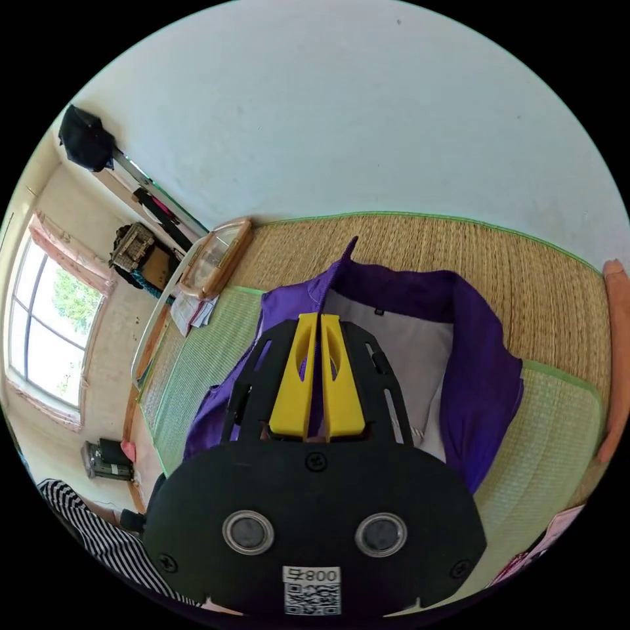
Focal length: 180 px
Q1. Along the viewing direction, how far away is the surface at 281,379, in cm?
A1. 7.5 centimetres

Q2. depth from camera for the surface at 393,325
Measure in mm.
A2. 278 millimetres

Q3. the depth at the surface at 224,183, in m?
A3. 0.476 metres

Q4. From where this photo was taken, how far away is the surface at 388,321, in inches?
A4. 11.2 inches

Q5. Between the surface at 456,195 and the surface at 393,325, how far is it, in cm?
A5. 29.0 centimetres

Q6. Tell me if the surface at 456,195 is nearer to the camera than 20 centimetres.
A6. No

